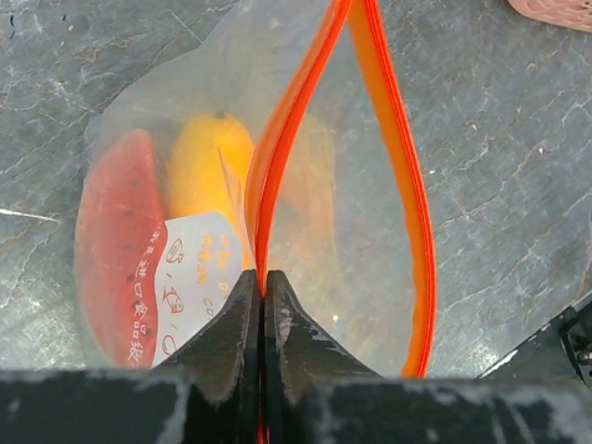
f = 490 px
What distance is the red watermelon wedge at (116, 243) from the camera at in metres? 0.314m.
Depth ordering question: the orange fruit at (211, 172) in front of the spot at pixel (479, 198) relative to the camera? Yes.
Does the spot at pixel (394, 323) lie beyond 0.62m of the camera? No.
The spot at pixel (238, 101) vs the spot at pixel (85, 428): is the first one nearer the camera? No.
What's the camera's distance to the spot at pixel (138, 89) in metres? 0.329m.
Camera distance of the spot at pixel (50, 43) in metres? 0.307m.
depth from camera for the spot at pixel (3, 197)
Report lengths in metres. 0.302m.
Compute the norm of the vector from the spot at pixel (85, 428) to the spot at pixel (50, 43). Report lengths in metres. 0.339m.
